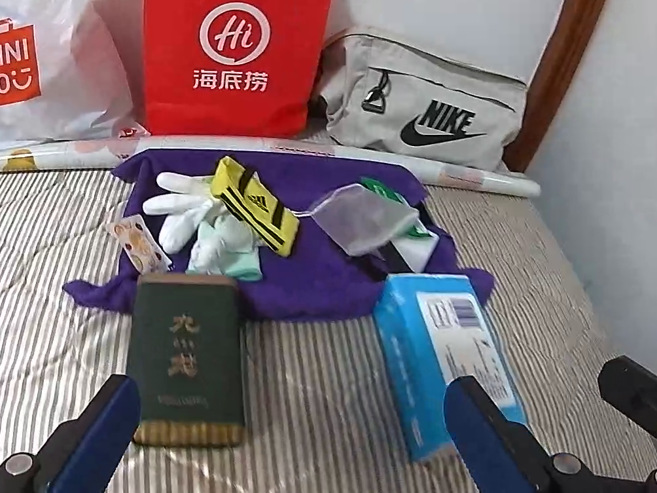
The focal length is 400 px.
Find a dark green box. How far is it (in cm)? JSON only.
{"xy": [189, 351], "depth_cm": 26.0}
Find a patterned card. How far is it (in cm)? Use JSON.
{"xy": [142, 243], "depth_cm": 35.0}
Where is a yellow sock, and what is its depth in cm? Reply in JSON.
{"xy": [256, 203], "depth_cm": 40.0}
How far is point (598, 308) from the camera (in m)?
0.583
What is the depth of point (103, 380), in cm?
29.4
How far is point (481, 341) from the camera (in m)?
0.315
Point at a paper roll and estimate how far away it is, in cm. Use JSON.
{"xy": [50, 158], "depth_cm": 42.3}
